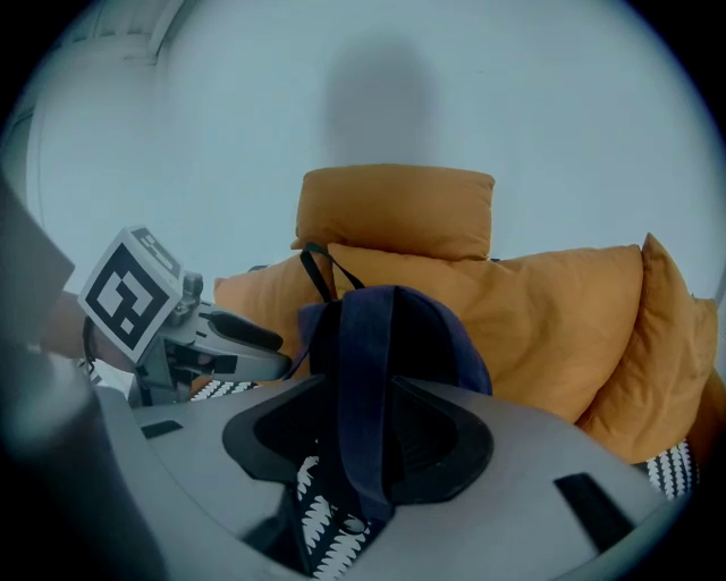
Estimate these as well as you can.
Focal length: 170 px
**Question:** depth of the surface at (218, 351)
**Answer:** Roughly 10.2 cm

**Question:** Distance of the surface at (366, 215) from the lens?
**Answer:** Roughly 23.5 cm

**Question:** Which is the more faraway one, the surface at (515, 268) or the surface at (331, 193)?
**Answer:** The surface at (331, 193)

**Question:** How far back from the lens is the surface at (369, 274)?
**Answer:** Roughly 21.7 cm

